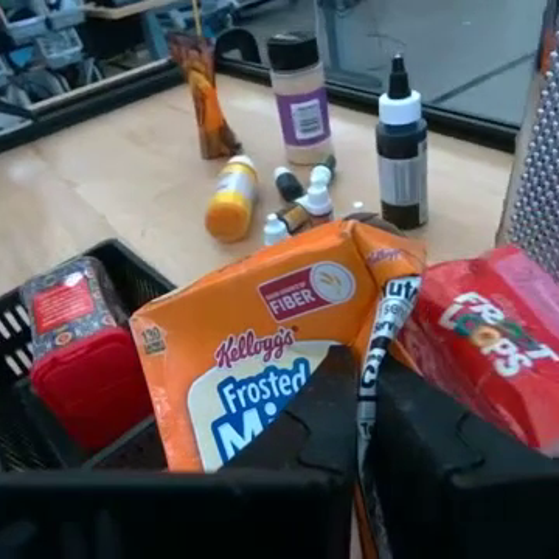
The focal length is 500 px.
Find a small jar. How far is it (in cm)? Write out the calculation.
Location: (295, 70)
Edges: (292, 33), (308, 163)
Apparent span = sqrt((308 - 292)**2 + (163 - 33)**2) = 131 px
Real span ~ 11.3 cm
Depth = focal length * real span / apparent span = 500 * 11.3 / 131 = 43.1 cm
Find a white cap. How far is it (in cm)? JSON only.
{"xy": [278, 224], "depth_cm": 33.3}
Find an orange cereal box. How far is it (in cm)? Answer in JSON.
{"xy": [236, 334], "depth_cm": 11.5}
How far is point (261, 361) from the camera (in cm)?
11.3
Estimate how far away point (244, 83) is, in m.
0.738
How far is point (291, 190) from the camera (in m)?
0.434
